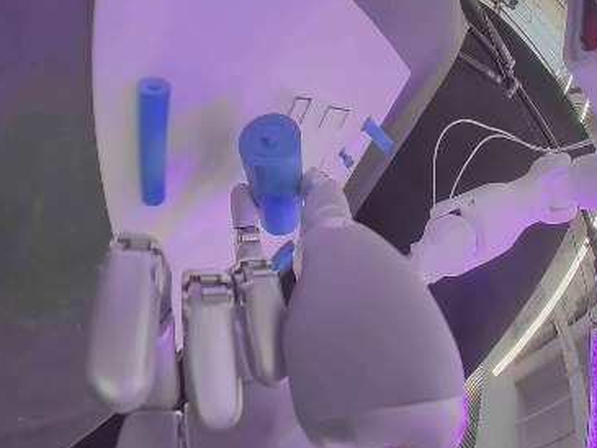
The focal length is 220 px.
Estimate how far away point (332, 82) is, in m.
0.17
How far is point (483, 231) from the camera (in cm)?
31.2
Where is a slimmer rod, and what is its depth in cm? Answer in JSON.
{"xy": [152, 139], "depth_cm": 7.6}
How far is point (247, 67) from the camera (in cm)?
10.6
